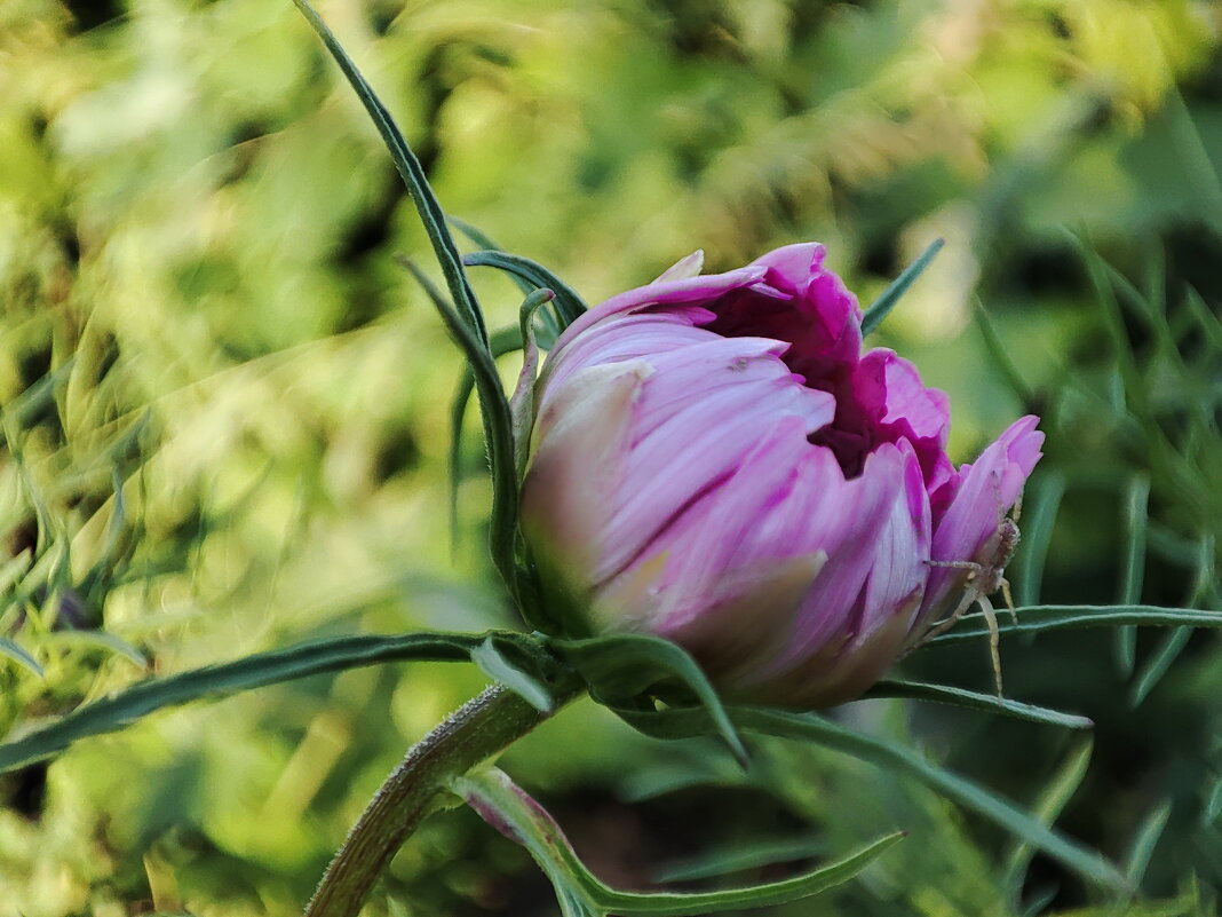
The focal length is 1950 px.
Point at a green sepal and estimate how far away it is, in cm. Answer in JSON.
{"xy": [887, 761], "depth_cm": 9.0}
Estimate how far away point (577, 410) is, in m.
0.102
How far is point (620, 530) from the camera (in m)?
0.101
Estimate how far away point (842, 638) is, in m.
0.098
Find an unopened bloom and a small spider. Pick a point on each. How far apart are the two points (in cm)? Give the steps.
Unopened bloom: at (756, 480), depth ≈ 9.9 cm
Small spider: at (988, 579), depth ≈ 10.2 cm
Gap across the image ≈ 1.3 cm
Depth gap = 10.2 - 9.9 = 0.3 cm
Straight-line distance = √(gap across the image² + depth gap²) = √(1.3² + 0.3²) = 1.3 cm
